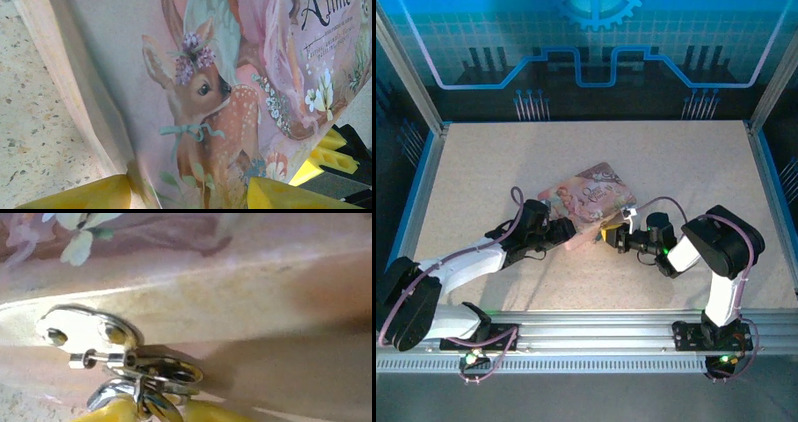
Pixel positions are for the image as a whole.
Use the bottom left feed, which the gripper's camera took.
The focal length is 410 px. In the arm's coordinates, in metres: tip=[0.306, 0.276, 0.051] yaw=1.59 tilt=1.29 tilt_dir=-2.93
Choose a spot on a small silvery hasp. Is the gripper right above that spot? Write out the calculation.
Small silvery hasp: at (80, 327)
Where the gripper would land: (159, 421)
Gap right in the picture ≈ 0.007 m, ignoring height (the point only appears left of the landing spot because of the viewpoint)
Gap up in the picture ≈ 0.002 m
Picture right, in the arm's axes = (cos(yaw), sin(yaw)) = (cos(1.59), sin(1.59)) = (-0.019, 1.000)
Picture up, in the arm's axes = (-sin(yaw), cos(yaw)) = (-1.000, -0.019)
Move = gap right · picture right + gap up · picture up = 0.007 · (-0.019, 1.000) + 0.002 · (-1.000, -0.019) = (-0.002, 0.007) m
New position = tip + move = (0.306, 0.276) + (-0.002, 0.007) = (0.304, 0.283) m
Distance to move = √((-0.002)² + 0.007²) = 0.007 m
Lined up (within 0.02 m)? 0.007 < 0.02, so yes
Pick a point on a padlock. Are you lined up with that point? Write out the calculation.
Padlock: at (152, 380)
Where the gripper would land: (159, 421)
Gap right in the picture ≈ 0.008 m
Gap up in the picture ≈ 0.001 m
Picture right, in the arm's axes = (cos(yaw), sin(yaw)) = (cos(1.59), sin(1.59)) = (-0.019, 1.000)
Picture up, in the arm's axes = (-sin(yaw), cos(yaw)) = (-1.000, -0.019)
Move = gap right · picture right + gap up · picture up = 0.008 · (-0.019, 1.000) + 0.001 · (-1.000, -0.019) = (-0.001, 0.008) m
New position = tip + move = (0.306, 0.276) + (-0.001, 0.008) = (0.305, 0.284) m
Distance to move = √((-0.001)² + 0.008²) = 0.008 m
Lined up (within 0.02 m)? 0.008 < 0.02, so yes
